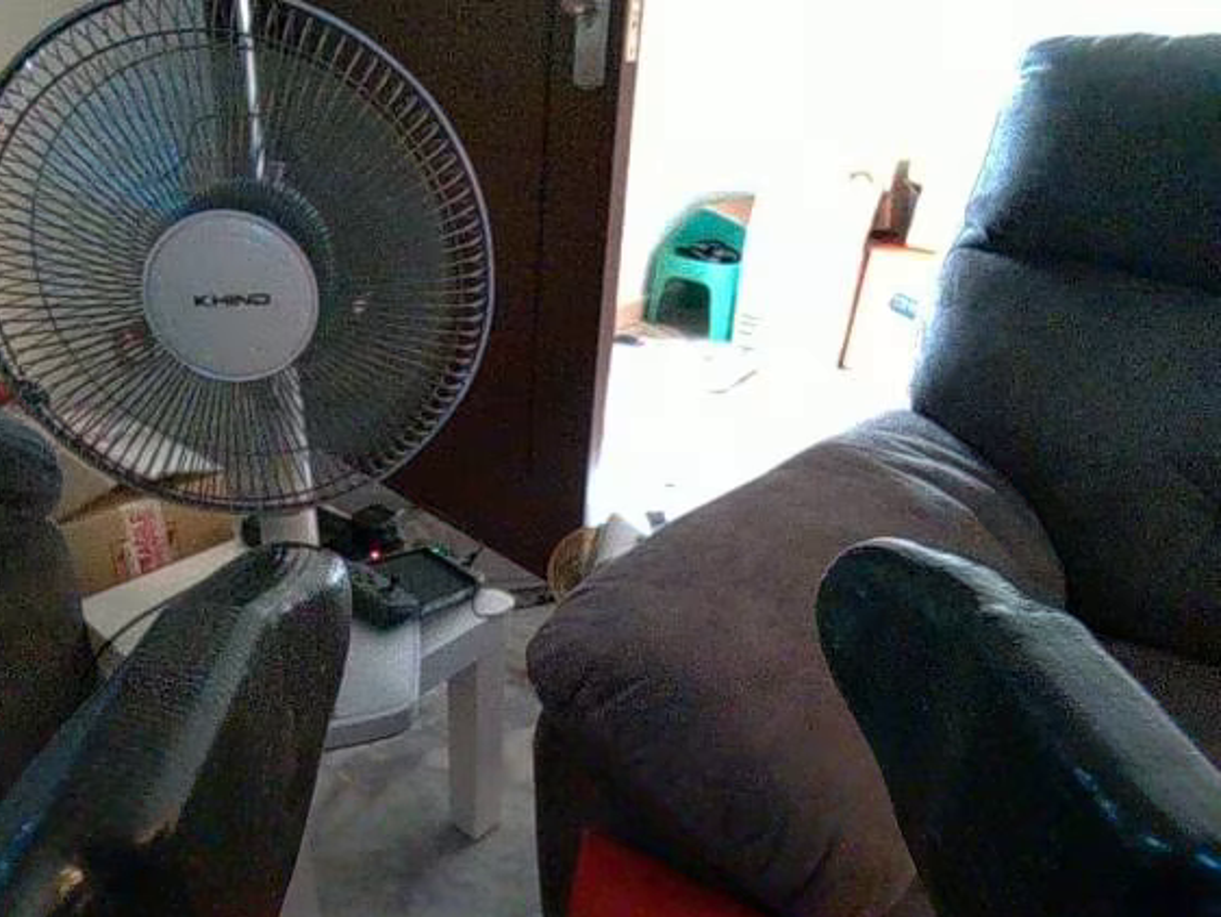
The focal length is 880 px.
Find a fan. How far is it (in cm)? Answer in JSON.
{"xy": [224, 240], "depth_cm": 51.7}
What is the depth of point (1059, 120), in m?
0.84
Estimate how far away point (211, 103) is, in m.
0.56
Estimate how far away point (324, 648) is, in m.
0.09
